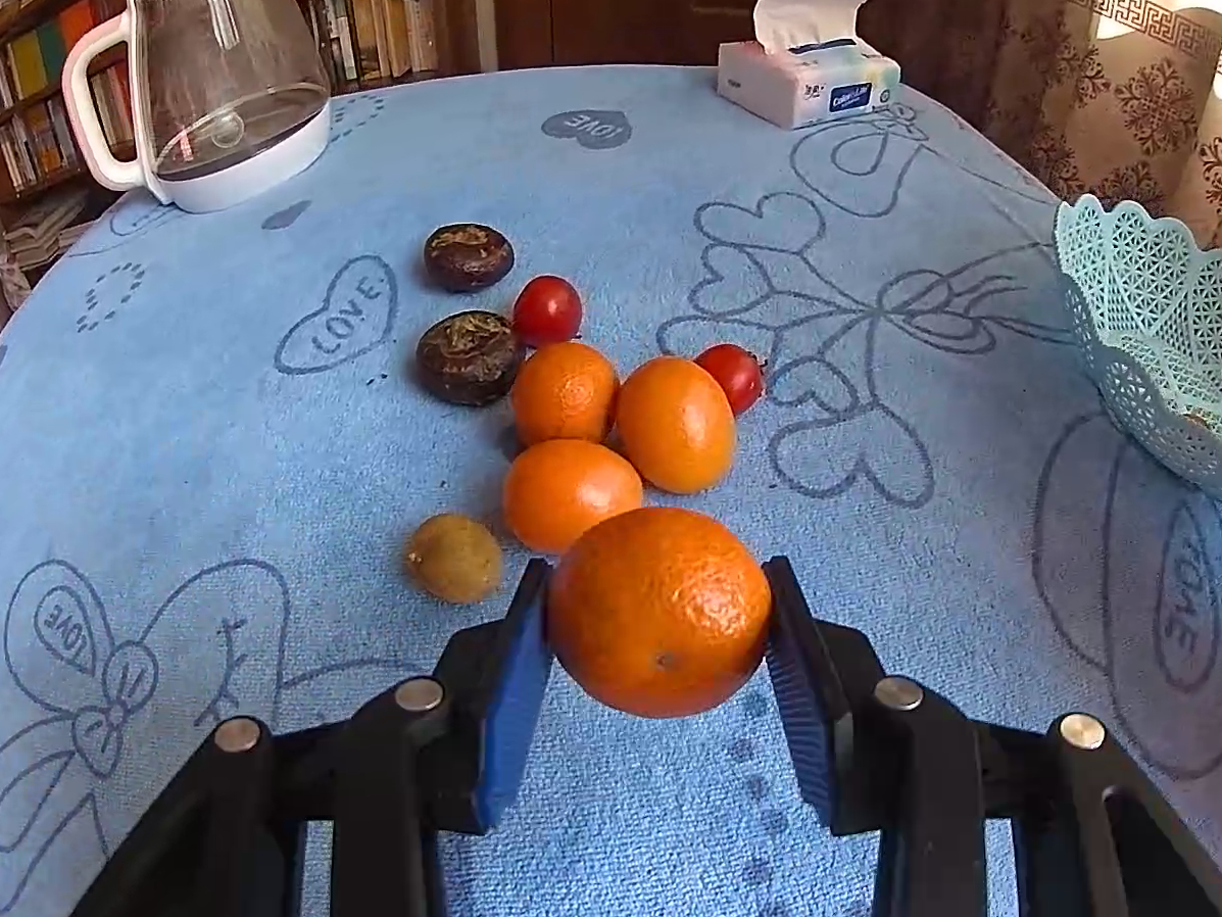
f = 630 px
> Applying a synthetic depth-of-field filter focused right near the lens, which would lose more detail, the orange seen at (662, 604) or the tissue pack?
The tissue pack
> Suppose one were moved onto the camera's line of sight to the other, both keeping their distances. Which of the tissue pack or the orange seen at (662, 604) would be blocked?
The tissue pack
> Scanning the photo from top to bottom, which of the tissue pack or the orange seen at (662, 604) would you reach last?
The orange
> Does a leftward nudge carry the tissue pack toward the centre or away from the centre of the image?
Toward the centre
